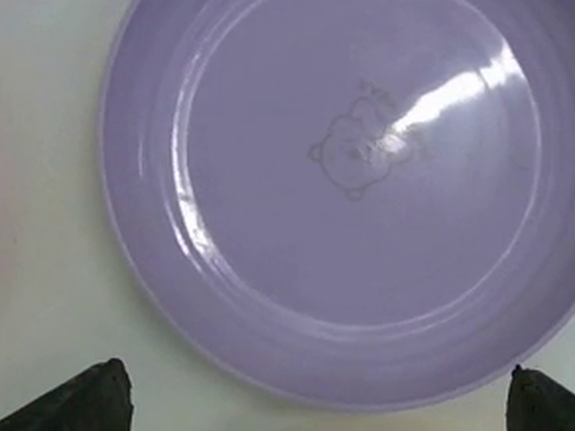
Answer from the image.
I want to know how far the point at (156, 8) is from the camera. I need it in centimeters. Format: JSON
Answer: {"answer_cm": 29.6}
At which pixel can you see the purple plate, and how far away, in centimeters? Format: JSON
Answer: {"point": [371, 142], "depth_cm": 30.8}
